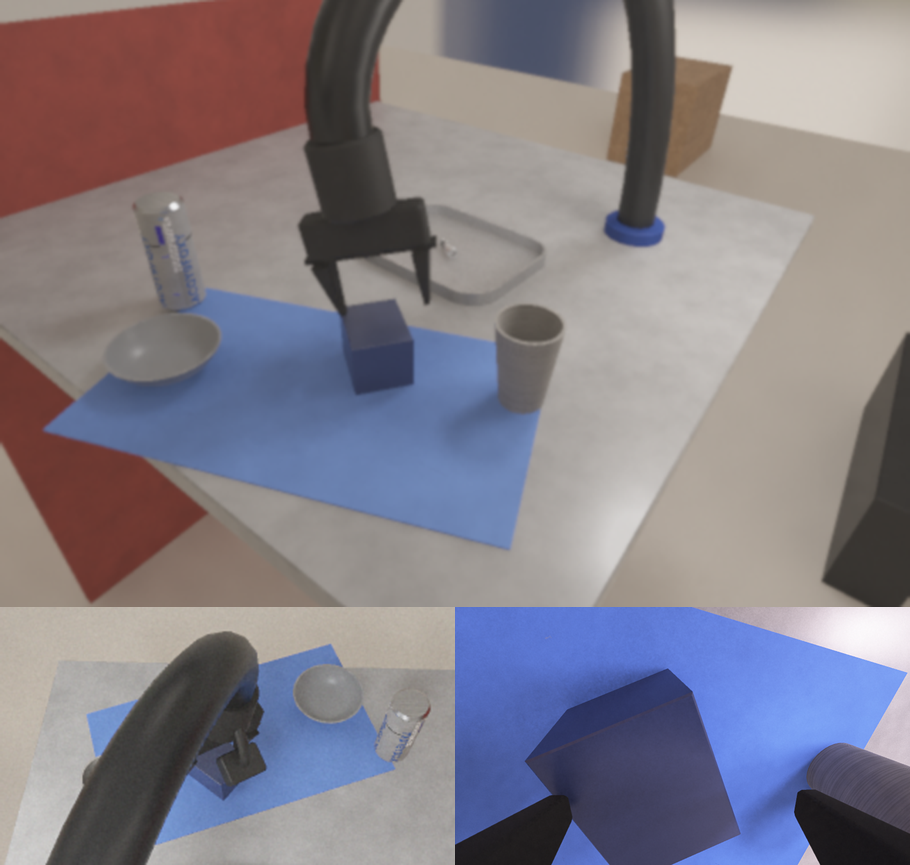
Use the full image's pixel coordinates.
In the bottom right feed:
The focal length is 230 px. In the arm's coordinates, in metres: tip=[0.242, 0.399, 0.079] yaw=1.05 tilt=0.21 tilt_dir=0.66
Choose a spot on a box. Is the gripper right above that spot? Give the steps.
Box: at (638, 774)
Where the gripper would land: (677, 786)
Error right in the image ~ -0.015 m
Error up in the image ~ 0.009 m
Image right, in the arm's axes = (cos(yaw), sin(yaw)) = (cos(1.05), sin(1.05)) = (0.498, 0.867)
Image up, in the arm's axes = (-sin(yaw), cos(yaw)) = (-0.867, 0.498)
Move = error right * image right + error up * image up = -0.015 * (0.498, 0.867) + 0.009 * (-0.867, 0.498) = (-0.015, -0.009) m
Target = tip + move = (0.242, 0.399) + (-0.015, -0.009) = (0.227, 0.390) m
Distance to move = sqrt((-0.015)**2 + (-0.009)**2) = 0.017 m
Lined up (within 0.02 m)? 0.017 < 0.02, so yes
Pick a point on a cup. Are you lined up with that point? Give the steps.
Cup: at (863, 782)
Where the gripper would land: (677, 786)
Error right in the image ~ 0.121 m
Error up in the image ~ -0.030 m
Image right, in the arm's axes = (cos(yaw), sin(yaw)) = (cos(1.05), sin(1.05)) = (0.498, 0.867)
Image up, in the arm's axes = (-sin(yaw), cos(yaw)) = (-0.867, 0.498)
Move = error right * image right + error up * image up = 0.121 * (0.498, 0.867) + (-0.030) * (-0.867, 0.498) = (0.086, 0.090) m
Target = tip + move = (0.242, 0.399) + (0.086, 0.090) = (0.328, 0.489) m
Distance to move = sqrt(0.086**2 + 0.090**2) = 0.124 m
Lined up (within 0.02 m)? 0.124 >= 0.02, so no
